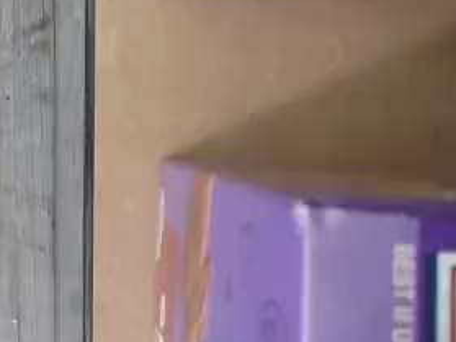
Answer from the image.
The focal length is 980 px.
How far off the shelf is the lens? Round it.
31 cm

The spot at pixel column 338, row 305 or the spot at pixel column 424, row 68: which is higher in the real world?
the spot at pixel column 338, row 305

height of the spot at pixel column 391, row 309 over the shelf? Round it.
20 cm

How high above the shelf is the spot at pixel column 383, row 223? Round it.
20 cm

